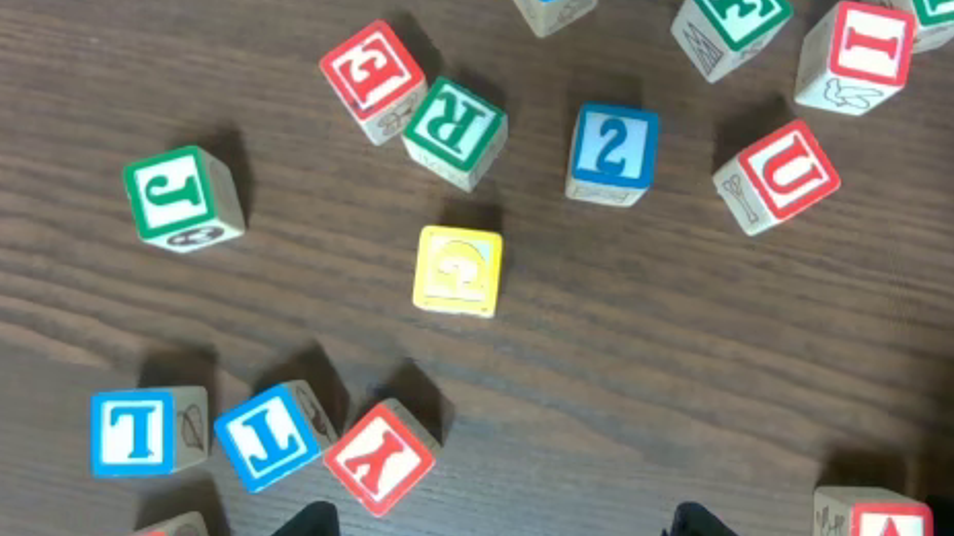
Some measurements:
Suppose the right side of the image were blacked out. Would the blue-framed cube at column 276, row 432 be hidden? no
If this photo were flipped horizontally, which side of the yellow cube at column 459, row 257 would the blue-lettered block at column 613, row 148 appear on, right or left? left
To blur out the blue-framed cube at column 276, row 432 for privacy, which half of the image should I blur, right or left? left
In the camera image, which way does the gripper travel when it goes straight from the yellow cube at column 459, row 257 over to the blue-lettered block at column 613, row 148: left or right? right
